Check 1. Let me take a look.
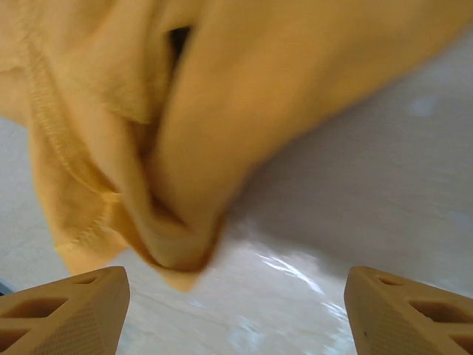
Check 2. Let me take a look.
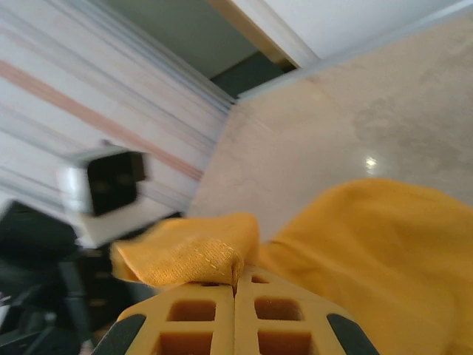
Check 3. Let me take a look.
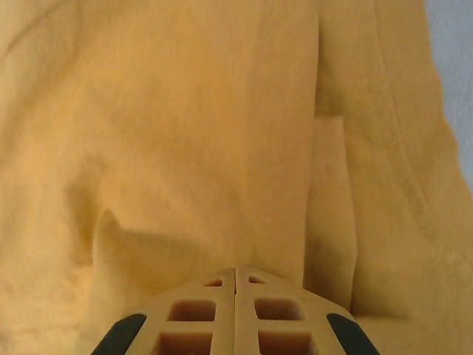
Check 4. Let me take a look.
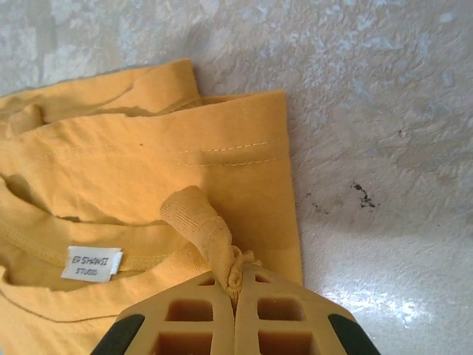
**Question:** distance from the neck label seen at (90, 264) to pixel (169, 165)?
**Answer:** Estimated: 6.8 cm.

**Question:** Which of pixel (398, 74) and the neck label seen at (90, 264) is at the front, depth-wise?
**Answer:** Pixel (398, 74) sits closer.

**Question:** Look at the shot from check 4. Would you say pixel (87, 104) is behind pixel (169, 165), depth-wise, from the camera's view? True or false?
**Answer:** True.

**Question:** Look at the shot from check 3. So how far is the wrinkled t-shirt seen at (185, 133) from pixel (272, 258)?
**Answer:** approx 5.4 cm

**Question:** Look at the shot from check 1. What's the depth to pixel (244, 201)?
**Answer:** The depth is 13.6 cm.

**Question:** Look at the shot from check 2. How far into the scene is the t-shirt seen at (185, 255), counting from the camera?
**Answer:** Approximately 8.6 cm.

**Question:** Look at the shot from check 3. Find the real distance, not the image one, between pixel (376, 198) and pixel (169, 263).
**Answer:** 7.9 cm or so.

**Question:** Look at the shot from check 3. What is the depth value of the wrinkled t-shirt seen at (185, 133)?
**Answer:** Somewhere near 10.6 cm.

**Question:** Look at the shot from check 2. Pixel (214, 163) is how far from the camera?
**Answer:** It's about 80.0 cm away.

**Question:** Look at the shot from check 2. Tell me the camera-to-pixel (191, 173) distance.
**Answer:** It's 86.7 cm away.

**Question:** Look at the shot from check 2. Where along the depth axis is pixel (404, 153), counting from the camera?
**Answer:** I'd say 37.1 cm.

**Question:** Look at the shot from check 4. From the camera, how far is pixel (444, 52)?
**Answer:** It's about 8.1 cm away.

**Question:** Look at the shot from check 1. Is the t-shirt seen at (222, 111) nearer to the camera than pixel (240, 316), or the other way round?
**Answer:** Looks like the t-shirt seen at (222, 111).

